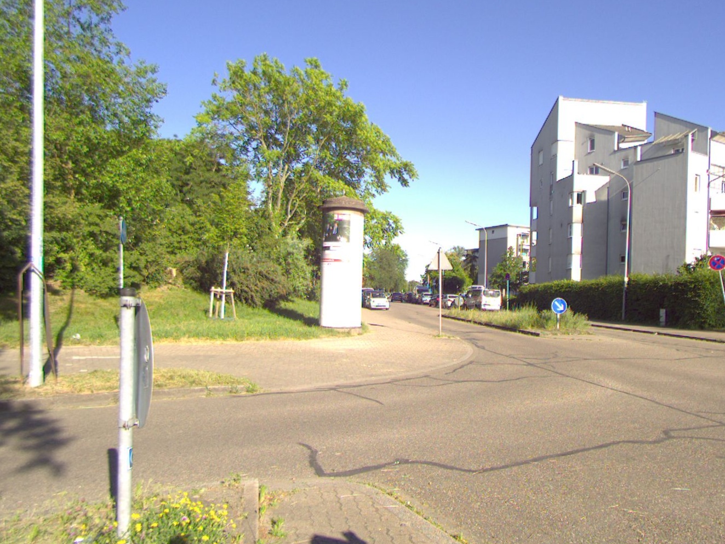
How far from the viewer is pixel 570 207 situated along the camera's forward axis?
1915 inches

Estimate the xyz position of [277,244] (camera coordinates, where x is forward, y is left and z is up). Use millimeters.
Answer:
(26491, 4169, 1280)

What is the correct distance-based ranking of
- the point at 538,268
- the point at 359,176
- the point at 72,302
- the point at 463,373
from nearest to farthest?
the point at 463,373, the point at 72,302, the point at 359,176, the point at 538,268

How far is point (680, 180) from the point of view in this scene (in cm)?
4038

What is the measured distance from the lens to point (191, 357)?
424 inches

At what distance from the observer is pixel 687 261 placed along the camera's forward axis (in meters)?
32.5

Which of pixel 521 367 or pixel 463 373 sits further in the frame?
pixel 521 367

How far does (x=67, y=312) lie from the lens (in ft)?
55.0

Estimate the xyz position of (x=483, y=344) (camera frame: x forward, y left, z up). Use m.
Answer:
(15.83, -3.58, -2.06)

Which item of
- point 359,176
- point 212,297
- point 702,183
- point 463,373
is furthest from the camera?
point 702,183

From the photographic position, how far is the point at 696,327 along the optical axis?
23.3 meters

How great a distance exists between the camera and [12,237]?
20670mm

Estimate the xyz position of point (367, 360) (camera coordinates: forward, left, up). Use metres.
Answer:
(11.76, -0.12, -1.86)

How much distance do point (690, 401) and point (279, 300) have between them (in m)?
20.0

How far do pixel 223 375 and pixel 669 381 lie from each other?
778 centimetres

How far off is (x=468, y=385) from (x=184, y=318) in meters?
11.0

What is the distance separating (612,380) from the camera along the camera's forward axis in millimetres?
9506

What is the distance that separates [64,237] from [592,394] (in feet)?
58.9

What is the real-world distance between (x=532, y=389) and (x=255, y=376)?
4643 millimetres

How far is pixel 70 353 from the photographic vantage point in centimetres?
1065

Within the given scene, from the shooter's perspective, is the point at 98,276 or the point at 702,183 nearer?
the point at 98,276

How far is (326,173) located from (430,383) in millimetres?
21695

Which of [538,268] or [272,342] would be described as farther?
[538,268]
